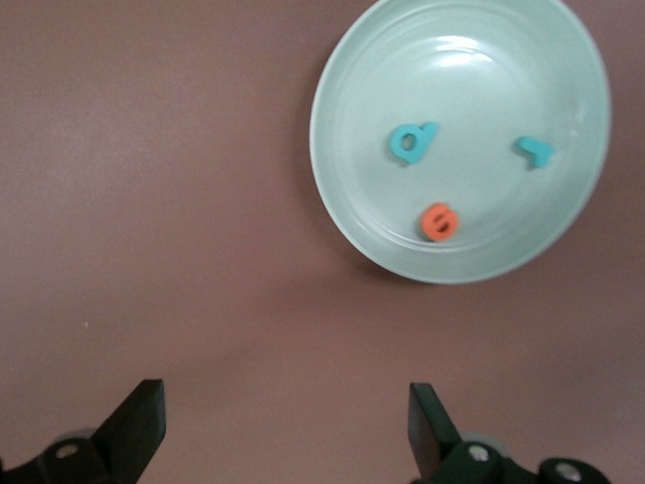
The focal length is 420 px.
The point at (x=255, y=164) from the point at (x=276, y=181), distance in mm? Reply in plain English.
In the real scene, the point at (x=255, y=164) and the point at (x=276, y=181) are separated by 19 mm, point to point.
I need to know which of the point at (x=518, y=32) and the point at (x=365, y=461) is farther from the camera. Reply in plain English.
In terms of distance to the camera, between the point at (x=518, y=32) and the point at (x=365, y=461) the larger belongs to the point at (x=365, y=461).
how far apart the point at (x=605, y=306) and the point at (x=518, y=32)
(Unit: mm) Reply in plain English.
The distance of the point at (x=605, y=306) from the point at (x=518, y=32) is about 221 mm.
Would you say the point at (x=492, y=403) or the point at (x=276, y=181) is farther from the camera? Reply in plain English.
Out of the point at (x=492, y=403) and the point at (x=276, y=181), the one further from the camera is the point at (x=492, y=403).
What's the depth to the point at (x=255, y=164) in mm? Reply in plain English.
By my estimate, the point at (x=255, y=164) is 292 mm from the camera.
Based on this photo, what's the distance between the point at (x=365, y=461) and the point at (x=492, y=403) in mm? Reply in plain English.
Straight-line distance, the point at (x=365, y=461) to the point at (x=492, y=403): 118 mm.
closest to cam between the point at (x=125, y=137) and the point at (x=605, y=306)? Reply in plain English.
The nearer to the camera, of the point at (x=125, y=137) and the point at (x=605, y=306), is the point at (x=125, y=137).
